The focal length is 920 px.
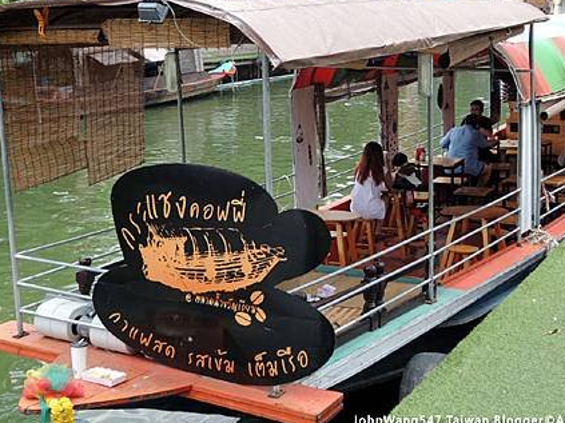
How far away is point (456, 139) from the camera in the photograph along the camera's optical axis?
29.4ft

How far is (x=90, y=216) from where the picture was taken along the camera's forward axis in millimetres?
12259

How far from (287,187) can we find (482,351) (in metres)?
8.82

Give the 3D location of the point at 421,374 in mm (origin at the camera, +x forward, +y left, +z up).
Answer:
(5006, -756, -887)

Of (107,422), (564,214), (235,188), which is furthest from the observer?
(564,214)

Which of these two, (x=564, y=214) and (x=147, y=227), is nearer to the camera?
(x=147, y=227)

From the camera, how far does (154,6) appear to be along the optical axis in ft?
13.0

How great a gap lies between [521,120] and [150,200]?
3296 mm

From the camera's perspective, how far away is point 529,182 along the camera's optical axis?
6892 mm

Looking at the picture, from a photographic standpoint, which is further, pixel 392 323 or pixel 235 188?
pixel 392 323

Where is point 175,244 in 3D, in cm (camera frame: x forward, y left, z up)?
(444, 51, -16)

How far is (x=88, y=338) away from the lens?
5082mm

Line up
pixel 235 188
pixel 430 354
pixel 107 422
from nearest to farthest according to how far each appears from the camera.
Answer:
pixel 235 188 → pixel 430 354 → pixel 107 422

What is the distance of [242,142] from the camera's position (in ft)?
61.7

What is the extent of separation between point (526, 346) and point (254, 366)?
156 centimetres

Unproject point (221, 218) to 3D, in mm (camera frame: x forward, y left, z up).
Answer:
(4289, 286, -31)

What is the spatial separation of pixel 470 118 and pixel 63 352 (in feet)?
17.9

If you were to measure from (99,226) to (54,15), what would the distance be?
285 inches

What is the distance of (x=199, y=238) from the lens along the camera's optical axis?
4375 mm

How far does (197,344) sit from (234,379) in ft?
0.83

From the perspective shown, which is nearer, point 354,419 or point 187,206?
point 187,206

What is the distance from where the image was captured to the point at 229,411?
4618mm

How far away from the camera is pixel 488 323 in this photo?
5.36m
